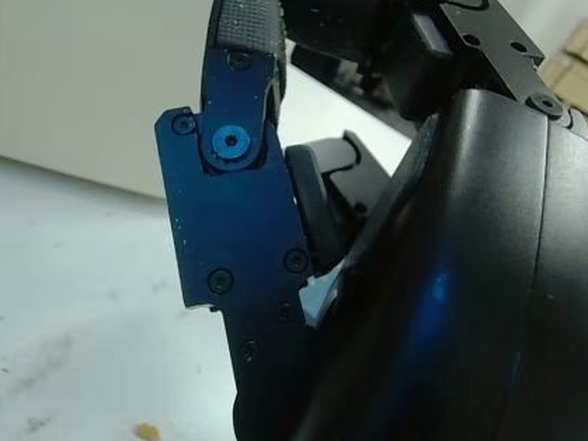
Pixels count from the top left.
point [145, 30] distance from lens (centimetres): 18.3
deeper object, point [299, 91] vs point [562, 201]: point [299, 91]
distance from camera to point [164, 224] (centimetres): 23.6
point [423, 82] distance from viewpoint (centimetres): 9.2
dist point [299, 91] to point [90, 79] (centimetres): 36.7
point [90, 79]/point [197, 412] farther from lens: point [90, 79]
